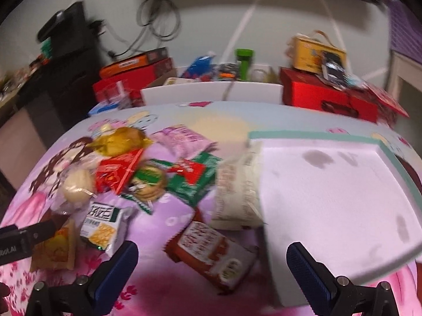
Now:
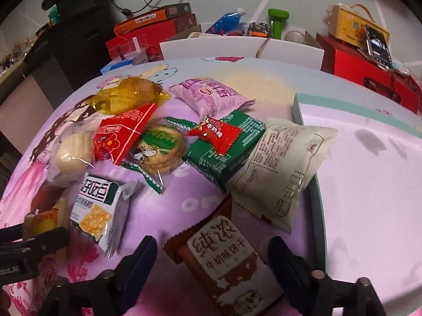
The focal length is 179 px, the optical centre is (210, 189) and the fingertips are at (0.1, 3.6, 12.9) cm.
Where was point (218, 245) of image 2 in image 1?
[198, 239]
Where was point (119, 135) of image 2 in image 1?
[117, 173]
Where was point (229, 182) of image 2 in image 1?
[199, 203]
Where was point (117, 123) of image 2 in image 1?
[114, 163]
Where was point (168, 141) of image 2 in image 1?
[154, 177]
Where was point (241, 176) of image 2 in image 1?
[207, 197]
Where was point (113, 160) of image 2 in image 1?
[114, 191]
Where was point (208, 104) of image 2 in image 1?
[181, 148]
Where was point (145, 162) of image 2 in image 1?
[138, 192]
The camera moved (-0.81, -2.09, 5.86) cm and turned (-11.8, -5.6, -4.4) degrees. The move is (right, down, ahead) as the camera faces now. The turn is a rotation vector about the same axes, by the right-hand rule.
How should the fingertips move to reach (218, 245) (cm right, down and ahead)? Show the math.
Same point in image 1: (198, 239)
Lens distortion: small
Corrected for the turn = (198, 239) rotated by (11.8, 5.6, 4.4) degrees = (213, 200)
Parallax in y = 200 − 245 = -45 px
Pixels from centre = 200 − 189 = 11 px
Depth = (focal length × move down − pixels from centre × move ahead) / parallax = (179 × (-2.09) − 11 × 5.86) / (-45) = (-374.11 − 64.46) / (-45) = -438.57 / (-45) = 9.7 cm
Right of the camera = (x − centre x) × depth / focal length = (218 − 210) × 9.7 / 179 = 0.4 cm
Down from the camera = (y − centre y) × depth / focal length = (245 − 189) × 9.7 / 179 = 3.0 cm
From the fingertips = (right, down, depth) − fingertips = (0.4, 3.0, 9.7) − (0.1, 3.6, 12.9) = (0.3, -0.6, -3.2) cm
Between the fingers? maybe
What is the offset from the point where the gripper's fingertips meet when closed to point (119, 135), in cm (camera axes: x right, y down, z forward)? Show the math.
Same point in image 1: (117, 173)
Lens distortion: large, but it has little effect on this depth
Corrected for the turn = (117, 173) rotated by (11.8, 5.6, 4.4) degrees = (138, 130)
Parallax in x = 138 − 119 = 19 px
Pixels from centre = 138 − 210 = -72 px
Depth = (focal length × move right − pixels from centre × move ahead) / parallax = (179 × (-0.81) − (-72) × 5.86) / 19 = (-144.99 − (-421.92)) / 19 = 276.93 / 19 = 14.6 cm
Right of the camera ≈ -8.6 cm
Down from the camera ≈ -5.1 cm
From the fingertips = (right, down, depth) − fingertips = (-8.6, -5.1, 14.6) − (0.1, 3.6, 12.9) = (-8.7, -8.7, 1.7) cm
Between the fingers? no
